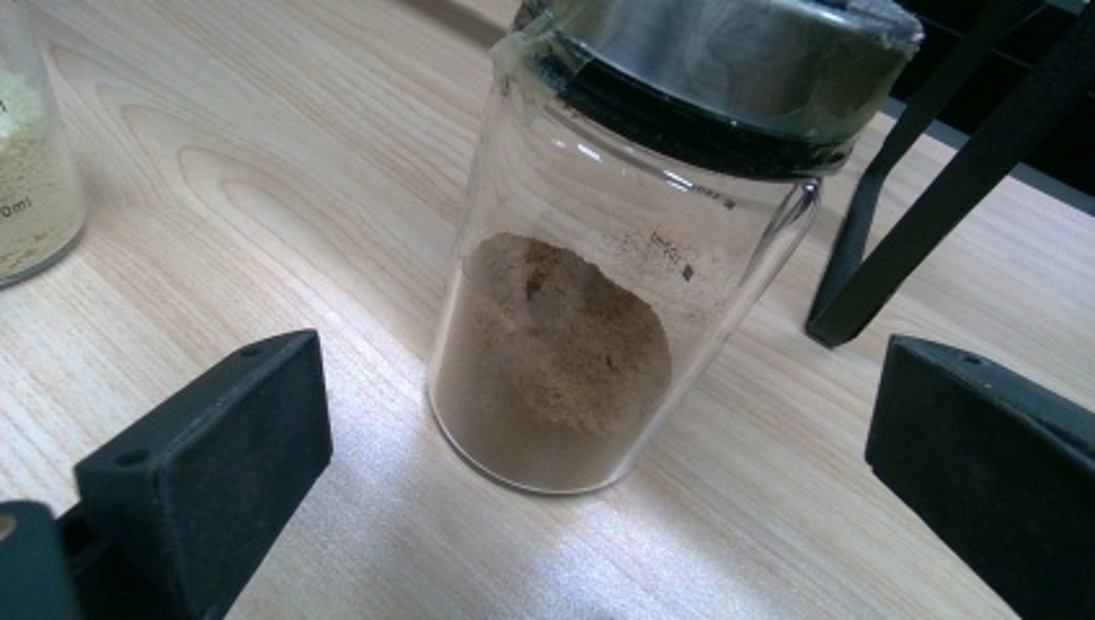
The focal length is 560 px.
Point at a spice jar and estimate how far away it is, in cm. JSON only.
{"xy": [677, 114], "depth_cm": 6.6}
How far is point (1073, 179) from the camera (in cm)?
140.0
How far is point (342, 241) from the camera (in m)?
0.169
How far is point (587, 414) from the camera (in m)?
0.109
